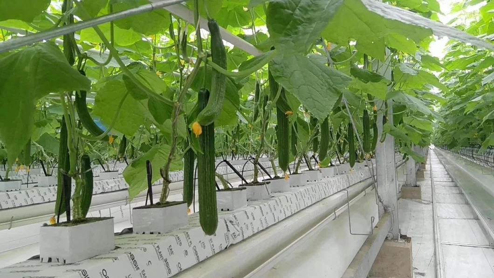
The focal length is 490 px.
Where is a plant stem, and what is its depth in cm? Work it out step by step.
Position in the image: (174, 130)
Endpoints: (159, 202), (198, 57)
Size in the image = sqrt((198 - 159)^2 + (202 - 57)^2) = 150 px
Physical size ≈ 40.4 cm
Distance from the camera = focal length * physical size / size in the image = 490 * 40.4 / 150 = 132.0 cm
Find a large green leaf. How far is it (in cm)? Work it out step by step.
Position in the image: (310, 81)
Endpoints: (273, 59), (337, 98)
Size in the image = sqrt((337 - 273)^2 + (98 - 59)^2) = 75 px
Physical size ≈ 17.0 cm
Distance from the camera = focal length * physical size / size in the image = 490 * 17.0 / 75 = 111.1 cm
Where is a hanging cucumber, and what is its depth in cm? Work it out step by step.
Position in the image: (207, 172)
Endpoints: (203, 88), (210, 235)
Size in the image = sqrt((210 - 203)^2 + (235 - 88)^2) = 147 px
Physical size ≈ 33.8 cm
Distance from the camera = focal length * physical size / size in the image = 490 * 33.8 / 147 = 112.7 cm
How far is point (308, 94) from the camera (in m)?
1.11
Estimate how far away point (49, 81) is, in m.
1.00
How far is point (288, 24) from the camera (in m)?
0.88
